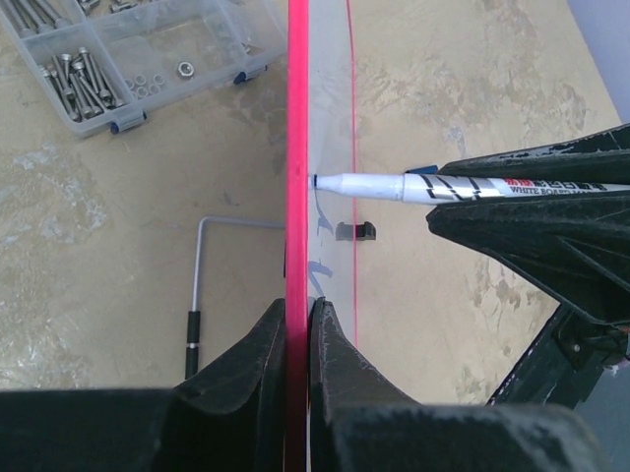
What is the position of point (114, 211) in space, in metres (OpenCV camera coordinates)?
(-0.161, -0.019, 0.342)

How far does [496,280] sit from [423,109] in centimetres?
22.9

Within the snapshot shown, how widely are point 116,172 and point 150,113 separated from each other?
0.192ft

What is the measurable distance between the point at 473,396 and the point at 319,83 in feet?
1.51

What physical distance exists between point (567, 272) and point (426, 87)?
0.40m

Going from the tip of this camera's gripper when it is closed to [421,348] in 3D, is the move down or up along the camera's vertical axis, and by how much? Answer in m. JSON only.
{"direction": "down", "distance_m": 0.099}

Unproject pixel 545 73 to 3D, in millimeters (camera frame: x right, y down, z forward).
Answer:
(335, -236, 601)

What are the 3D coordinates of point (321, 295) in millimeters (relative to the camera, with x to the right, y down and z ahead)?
(2, 21, 150)

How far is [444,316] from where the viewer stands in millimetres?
480

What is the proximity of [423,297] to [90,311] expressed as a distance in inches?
12.90

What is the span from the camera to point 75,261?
32.7cm

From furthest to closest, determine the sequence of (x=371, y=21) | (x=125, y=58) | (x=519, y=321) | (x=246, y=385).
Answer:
(x=519, y=321) → (x=371, y=21) → (x=125, y=58) → (x=246, y=385)

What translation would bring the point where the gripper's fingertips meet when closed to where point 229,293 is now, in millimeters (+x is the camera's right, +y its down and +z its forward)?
(-71, 25, 228)

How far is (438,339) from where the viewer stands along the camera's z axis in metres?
0.47

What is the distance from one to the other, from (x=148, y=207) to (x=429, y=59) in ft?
1.21

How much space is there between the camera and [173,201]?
362mm

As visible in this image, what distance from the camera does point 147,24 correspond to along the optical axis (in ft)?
1.19

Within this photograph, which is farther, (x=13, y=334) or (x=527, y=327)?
(x=527, y=327)

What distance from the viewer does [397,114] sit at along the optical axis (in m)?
0.47

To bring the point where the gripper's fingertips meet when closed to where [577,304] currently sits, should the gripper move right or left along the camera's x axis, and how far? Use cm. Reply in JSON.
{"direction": "right", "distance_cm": 10.0}

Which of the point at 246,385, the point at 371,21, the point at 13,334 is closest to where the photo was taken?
the point at 246,385

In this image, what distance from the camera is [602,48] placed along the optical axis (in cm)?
65.4

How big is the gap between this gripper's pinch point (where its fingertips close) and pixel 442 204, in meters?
0.06

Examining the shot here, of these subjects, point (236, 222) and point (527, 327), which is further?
point (527, 327)

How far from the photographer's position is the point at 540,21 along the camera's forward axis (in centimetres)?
60.7

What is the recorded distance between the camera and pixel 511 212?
0.416ft
